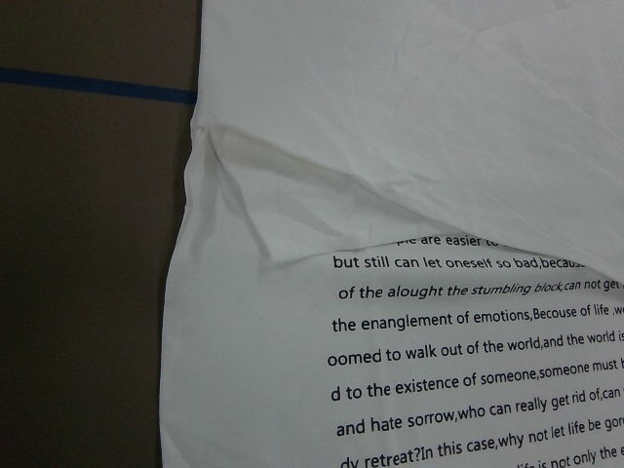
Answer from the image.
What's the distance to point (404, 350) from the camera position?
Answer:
It's about 32.7 centimetres away.
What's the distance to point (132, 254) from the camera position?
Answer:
It's about 28.5 centimetres away.
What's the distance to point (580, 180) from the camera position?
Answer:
It's about 40.4 centimetres away.
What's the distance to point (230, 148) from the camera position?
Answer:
It's about 31.5 centimetres away.
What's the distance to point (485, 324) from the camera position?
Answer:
It's about 35.1 centimetres away.
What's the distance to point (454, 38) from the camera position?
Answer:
It's about 39.3 centimetres away.
